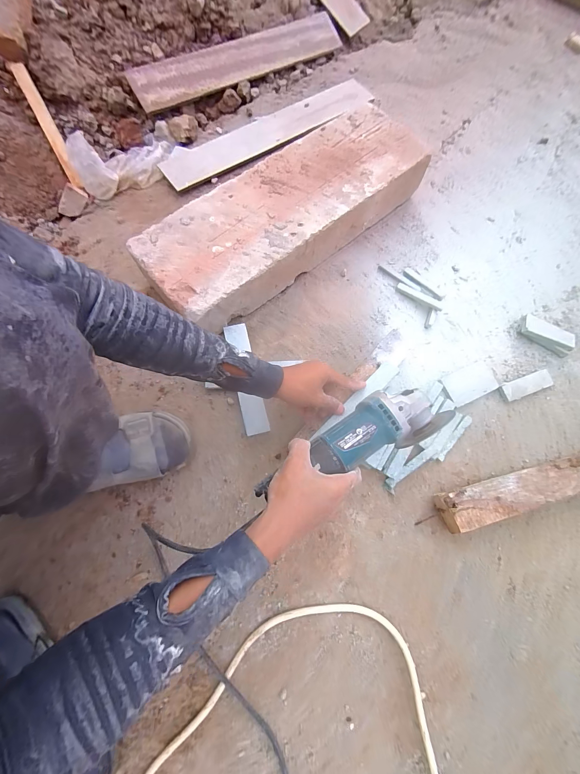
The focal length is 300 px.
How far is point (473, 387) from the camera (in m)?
0.54
